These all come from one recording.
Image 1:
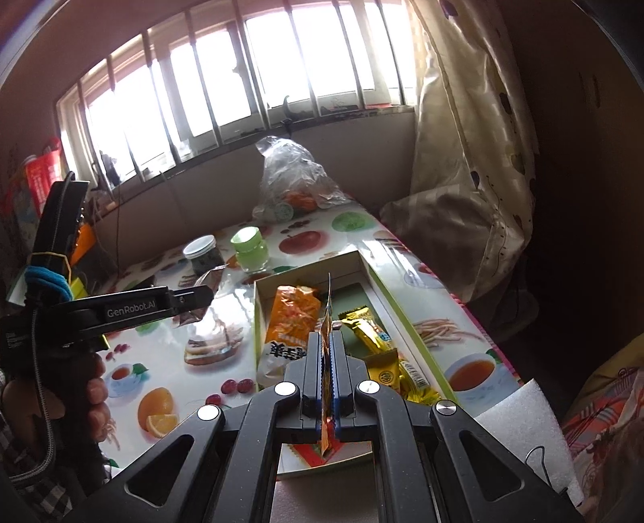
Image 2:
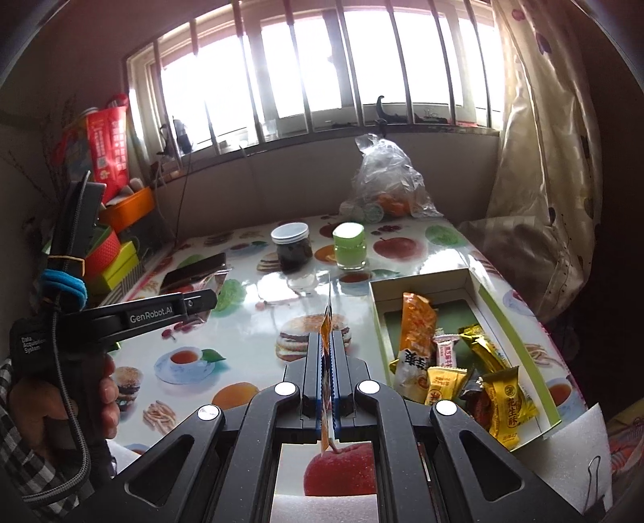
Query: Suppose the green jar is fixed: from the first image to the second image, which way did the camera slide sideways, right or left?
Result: left
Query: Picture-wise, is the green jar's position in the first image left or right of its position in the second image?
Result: left
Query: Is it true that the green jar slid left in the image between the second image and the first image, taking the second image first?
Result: yes
